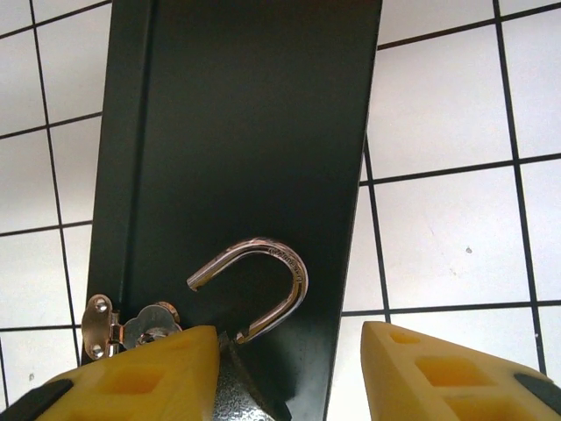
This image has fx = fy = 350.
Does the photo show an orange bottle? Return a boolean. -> false
Does this frame include the shackle? Return a boolean. -> true
